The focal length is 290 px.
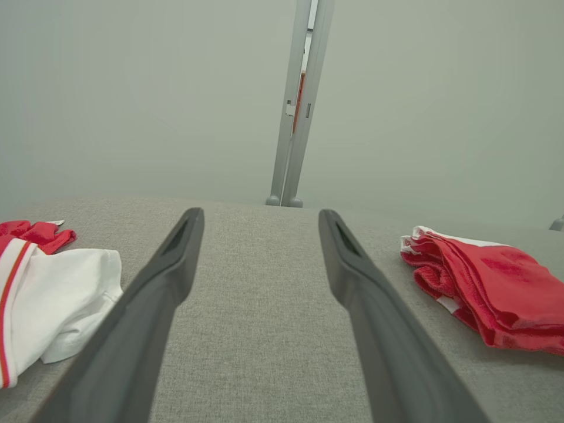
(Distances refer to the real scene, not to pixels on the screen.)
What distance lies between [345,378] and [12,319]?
0.253m

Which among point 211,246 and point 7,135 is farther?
point 7,135

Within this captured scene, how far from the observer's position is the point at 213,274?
303mm

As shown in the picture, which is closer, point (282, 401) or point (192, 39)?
point (282, 401)

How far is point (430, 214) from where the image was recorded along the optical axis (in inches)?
37.06

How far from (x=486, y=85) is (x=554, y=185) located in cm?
46.3

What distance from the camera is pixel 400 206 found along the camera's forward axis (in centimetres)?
91.0

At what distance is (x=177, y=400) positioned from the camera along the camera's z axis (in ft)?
0.636

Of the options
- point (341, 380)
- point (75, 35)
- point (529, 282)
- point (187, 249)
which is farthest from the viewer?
point (75, 35)

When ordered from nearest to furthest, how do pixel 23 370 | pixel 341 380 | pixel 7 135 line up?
pixel 23 370 < pixel 341 380 < pixel 7 135

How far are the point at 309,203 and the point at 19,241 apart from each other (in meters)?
0.717

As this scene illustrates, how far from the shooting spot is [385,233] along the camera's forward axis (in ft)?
1.479

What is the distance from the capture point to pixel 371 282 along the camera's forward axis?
75mm

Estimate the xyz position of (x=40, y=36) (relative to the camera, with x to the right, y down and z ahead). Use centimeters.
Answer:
(-53.1, -38.7, 54.8)

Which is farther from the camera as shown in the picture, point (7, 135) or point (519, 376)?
point (7, 135)

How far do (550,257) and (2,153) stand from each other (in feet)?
3.838

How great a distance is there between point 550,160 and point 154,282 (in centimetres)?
121.6

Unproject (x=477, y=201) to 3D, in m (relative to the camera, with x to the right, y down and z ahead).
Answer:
(0.613, -0.031, 0.949)

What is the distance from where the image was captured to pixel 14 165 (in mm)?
660

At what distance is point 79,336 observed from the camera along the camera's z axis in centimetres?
20.0

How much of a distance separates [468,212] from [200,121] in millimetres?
869

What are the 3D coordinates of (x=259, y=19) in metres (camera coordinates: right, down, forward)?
(-0.048, -0.432, 0.619)

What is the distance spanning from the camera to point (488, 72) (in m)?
0.759
